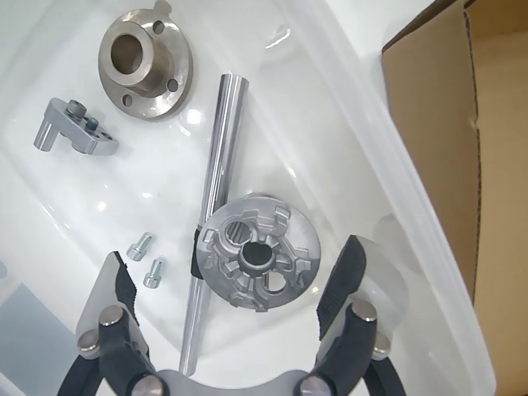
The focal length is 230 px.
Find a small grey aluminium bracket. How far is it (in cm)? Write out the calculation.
Position in the image: (74, 130)
Edge pixels: (75, 149), (79, 102)
Size in the image = √((79 - 75)² + (149 - 102)²) = 47 px
Actual size ≈ 3.0 cm
Distance = focal length × actual size / size in the image = 230 × 3.0 / 47 = 14.7 cm
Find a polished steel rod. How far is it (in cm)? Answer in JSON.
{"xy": [219, 178], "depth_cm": 15.3}
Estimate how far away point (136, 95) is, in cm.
13.4
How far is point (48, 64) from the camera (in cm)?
14.1
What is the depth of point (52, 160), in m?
0.164
